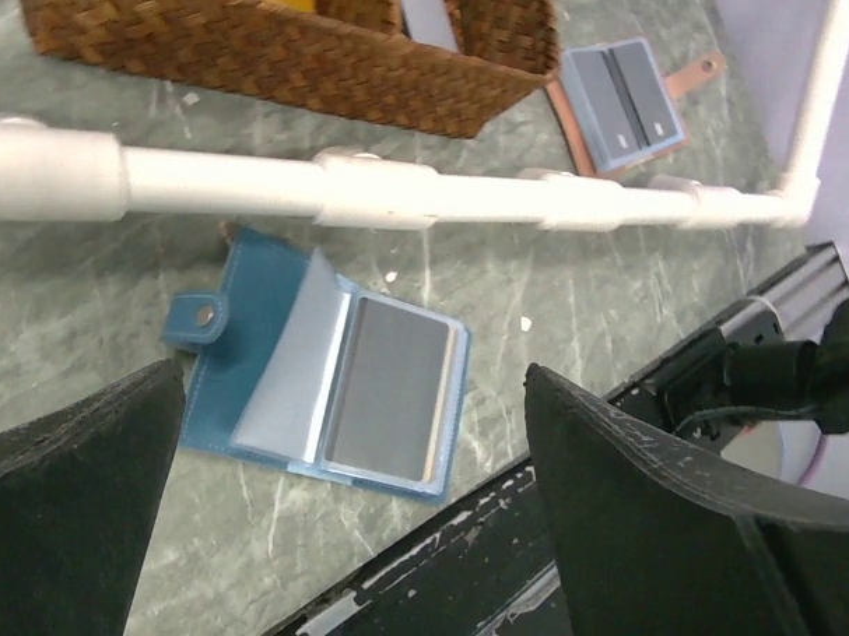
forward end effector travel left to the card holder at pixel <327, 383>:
3.1 inches
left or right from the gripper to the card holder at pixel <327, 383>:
left
